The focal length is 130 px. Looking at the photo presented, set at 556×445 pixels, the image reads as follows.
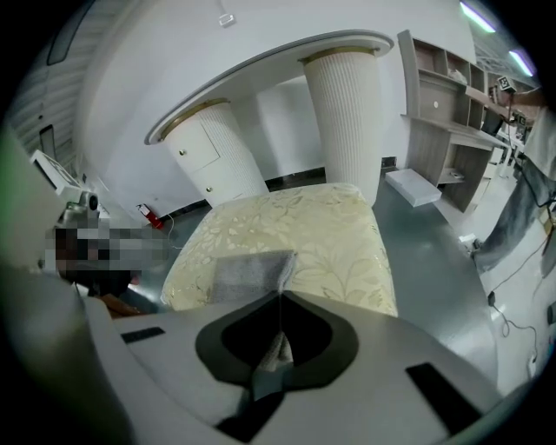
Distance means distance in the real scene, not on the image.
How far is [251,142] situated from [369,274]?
1.055 metres

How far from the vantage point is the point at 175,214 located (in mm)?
1558

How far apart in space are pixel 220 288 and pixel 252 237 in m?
0.072

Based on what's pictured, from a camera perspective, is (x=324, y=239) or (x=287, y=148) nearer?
(x=324, y=239)

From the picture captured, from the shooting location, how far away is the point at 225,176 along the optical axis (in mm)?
611

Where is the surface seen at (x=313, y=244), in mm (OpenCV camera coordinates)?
(36, 22, 139)

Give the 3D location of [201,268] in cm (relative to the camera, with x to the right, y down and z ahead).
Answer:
(-10.5, 5.9, 15.5)

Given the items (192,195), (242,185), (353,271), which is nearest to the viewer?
(353,271)

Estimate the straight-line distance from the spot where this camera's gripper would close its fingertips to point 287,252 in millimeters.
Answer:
43

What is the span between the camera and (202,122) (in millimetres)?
428

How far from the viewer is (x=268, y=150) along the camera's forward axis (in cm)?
92.0

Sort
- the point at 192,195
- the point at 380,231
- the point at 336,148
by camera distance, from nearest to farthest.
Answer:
the point at 336,148, the point at 380,231, the point at 192,195

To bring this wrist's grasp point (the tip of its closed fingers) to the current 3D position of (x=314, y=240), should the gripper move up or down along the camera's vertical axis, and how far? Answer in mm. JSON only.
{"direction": "up", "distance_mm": 36}

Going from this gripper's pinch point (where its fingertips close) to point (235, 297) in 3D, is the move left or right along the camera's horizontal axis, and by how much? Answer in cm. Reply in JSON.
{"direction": "left", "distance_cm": 4.0}

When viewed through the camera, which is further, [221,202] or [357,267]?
[221,202]

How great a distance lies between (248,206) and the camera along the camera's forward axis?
225 millimetres

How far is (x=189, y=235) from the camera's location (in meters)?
1.120

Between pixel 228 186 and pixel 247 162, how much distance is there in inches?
6.42

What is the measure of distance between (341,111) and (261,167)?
0.762 meters

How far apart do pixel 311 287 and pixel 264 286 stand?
45mm

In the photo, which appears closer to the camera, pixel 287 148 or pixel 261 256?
pixel 261 256

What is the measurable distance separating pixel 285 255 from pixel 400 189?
0.935 meters

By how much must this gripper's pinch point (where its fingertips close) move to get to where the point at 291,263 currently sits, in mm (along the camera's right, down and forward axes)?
(18, -13, 22)

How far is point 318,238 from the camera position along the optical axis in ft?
0.465

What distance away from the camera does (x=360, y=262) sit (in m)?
0.118

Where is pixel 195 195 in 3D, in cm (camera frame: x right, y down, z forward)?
(-96.0, -33.2, 131.3)

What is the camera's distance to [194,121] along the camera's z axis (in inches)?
15.97
